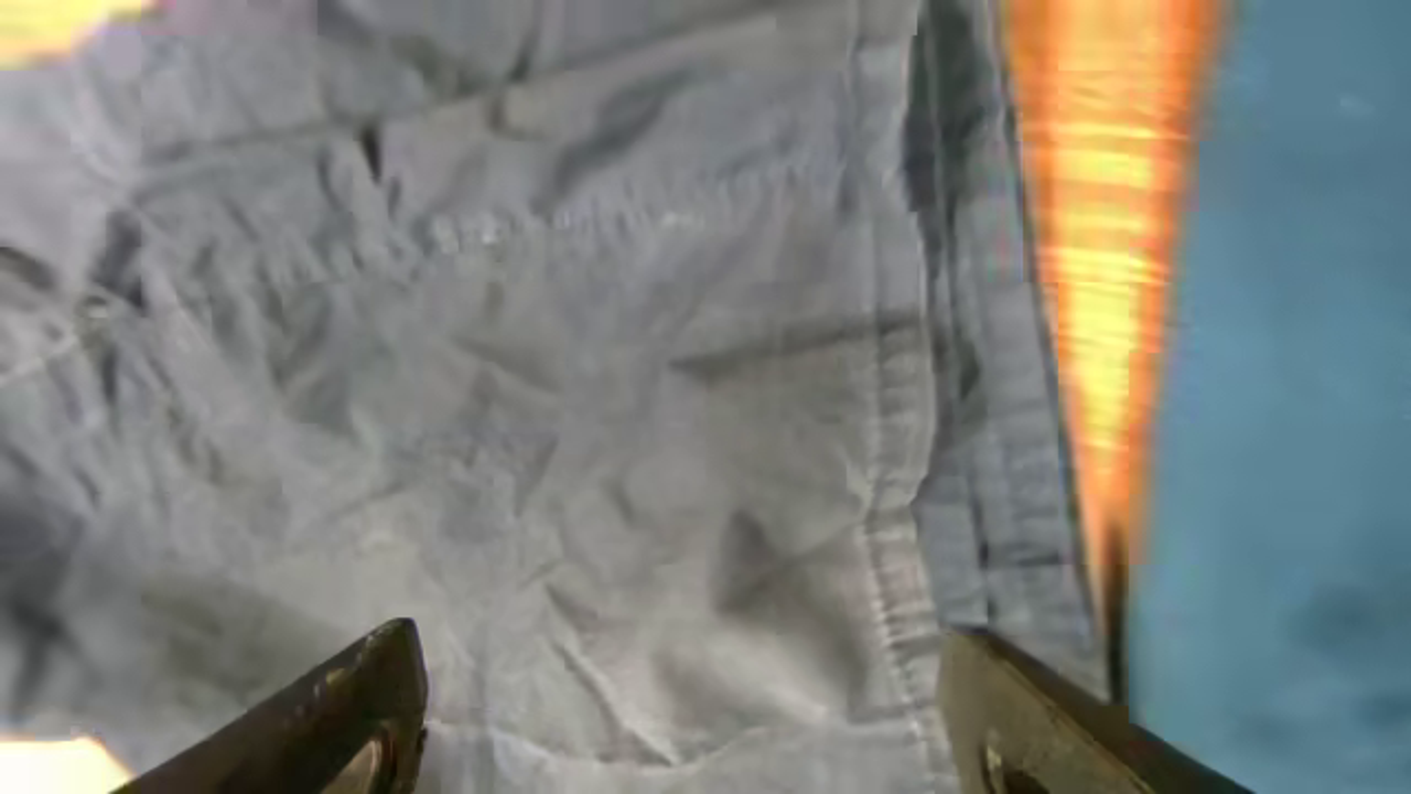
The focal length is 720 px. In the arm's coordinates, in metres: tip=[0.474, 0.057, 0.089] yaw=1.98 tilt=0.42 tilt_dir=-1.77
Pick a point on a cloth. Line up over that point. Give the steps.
Cloth: pixel (1271, 649)
Where the gripper would land: (831, 464)
Gap right in the image: about 0.094 m
Gap up in the image: about -0.027 m
Image right, in the arm's axes = (cos(yaw), sin(yaw)) = (cos(1.98), sin(1.98)) = (-0.398, 0.917)
Image up, in the arm's axes = (-sin(yaw), cos(yaw)) = (-0.917, -0.398)
Move = gap right * image right + gap up * image up = 0.094 * (-0.398, 0.917) + (-0.027) * (-0.917, -0.398) = (-0.013, 0.097) m
Goal = tip + move = (0.474, 0.057) + (-0.013, 0.097) = (0.461, 0.154) m
Length of the move = sqrt((-0.013)^2 + 0.097^2) = 0.098 m
Lined up to begin with (within 0.02 m)? 0.098 >= 0.02, so no
